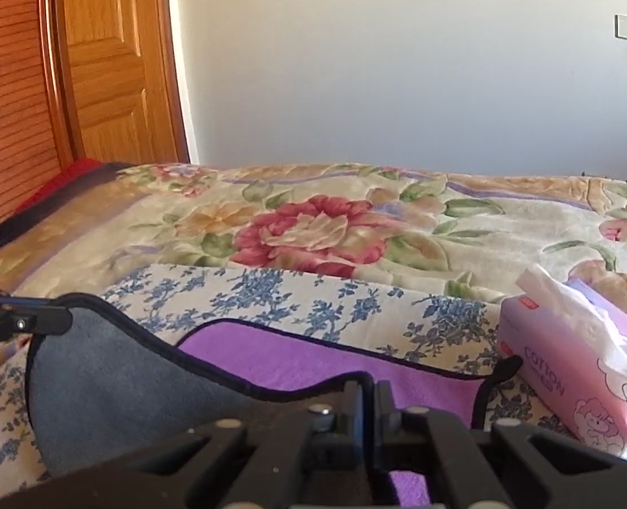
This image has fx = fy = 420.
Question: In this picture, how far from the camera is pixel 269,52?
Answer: 164.7 centimetres

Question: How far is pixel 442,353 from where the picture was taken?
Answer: 34.4 centimetres

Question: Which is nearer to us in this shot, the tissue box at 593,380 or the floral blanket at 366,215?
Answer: the tissue box

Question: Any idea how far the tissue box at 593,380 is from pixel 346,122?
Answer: 155.4 centimetres

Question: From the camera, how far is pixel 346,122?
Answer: 163.8 centimetres

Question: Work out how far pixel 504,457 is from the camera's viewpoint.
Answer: 6.9 centimetres

